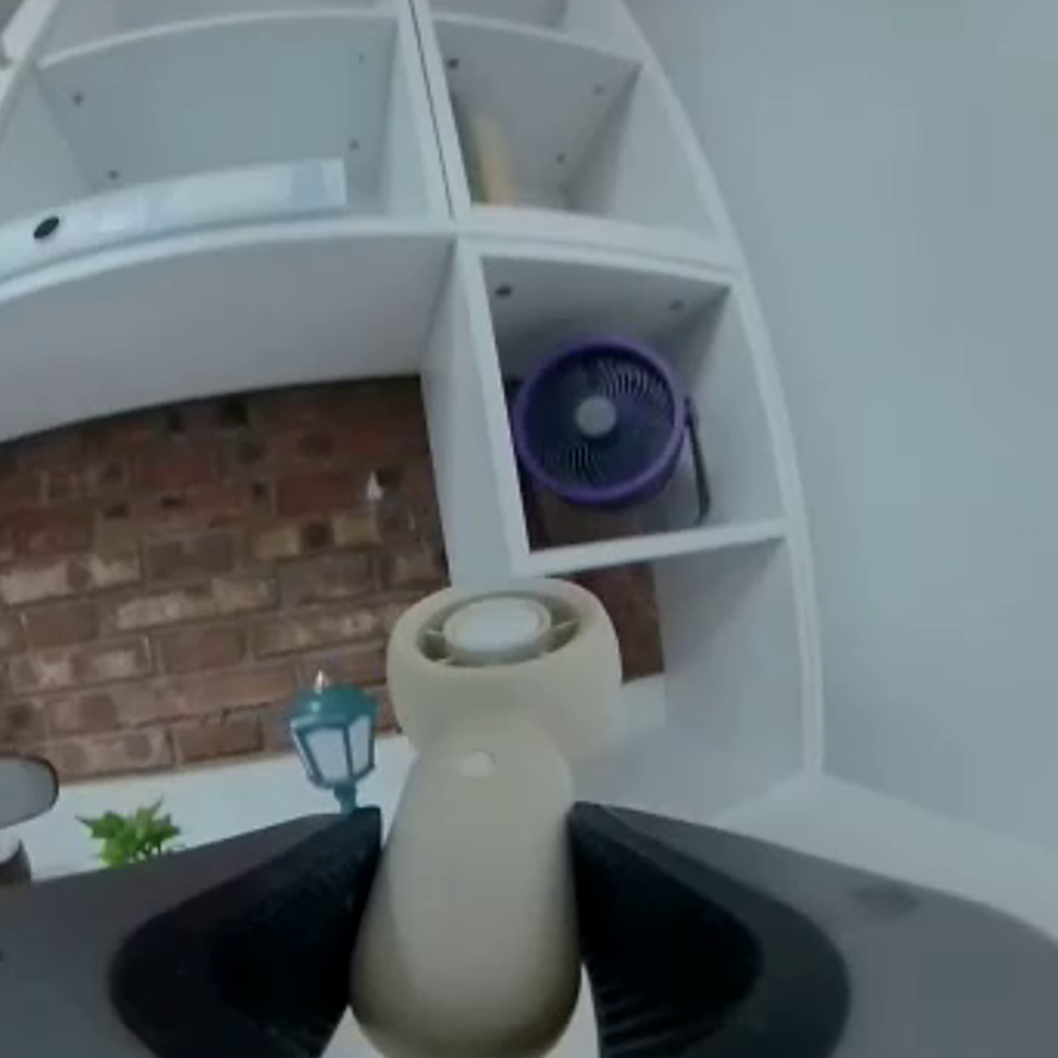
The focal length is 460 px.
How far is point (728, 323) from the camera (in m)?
0.382
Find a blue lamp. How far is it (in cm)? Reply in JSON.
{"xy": [329, 722], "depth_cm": 32.8}
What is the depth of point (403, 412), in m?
0.613
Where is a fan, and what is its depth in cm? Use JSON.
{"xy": [604, 419], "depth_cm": 38.0}
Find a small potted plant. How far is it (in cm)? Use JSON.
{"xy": [131, 836], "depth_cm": 31.0}
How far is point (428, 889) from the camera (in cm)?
7.7
